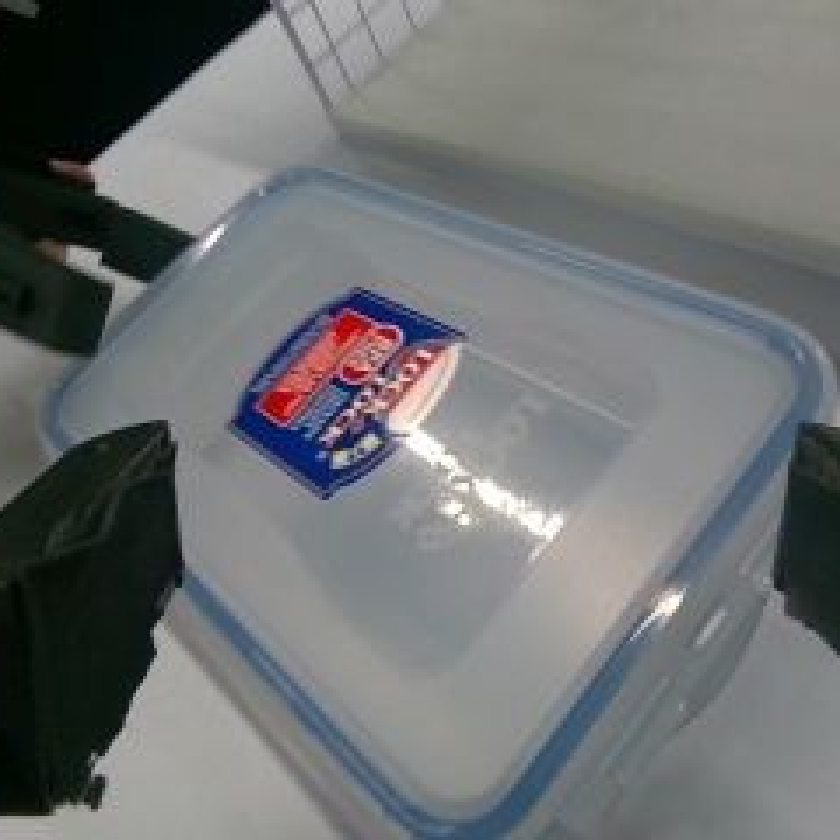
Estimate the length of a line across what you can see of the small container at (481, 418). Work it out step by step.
True size ~ 13.7 cm
Edge pixels: (311, 783), (496, 228)
Apparent size = sqrt((496 - 311)**2 + (783 - 228)**2) = 585 px
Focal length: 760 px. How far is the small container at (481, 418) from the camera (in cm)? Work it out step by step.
Distance = focal length * true size / apparent size = 760 * 13.7 / 585 = 17.8 cm
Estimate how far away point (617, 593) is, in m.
0.137
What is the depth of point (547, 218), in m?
0.301
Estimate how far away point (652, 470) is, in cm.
14.7
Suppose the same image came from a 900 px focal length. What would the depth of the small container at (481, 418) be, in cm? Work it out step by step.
Distance = focal length * true size / apparent size = 900 * 13.7 / 585 = 21.1 cm
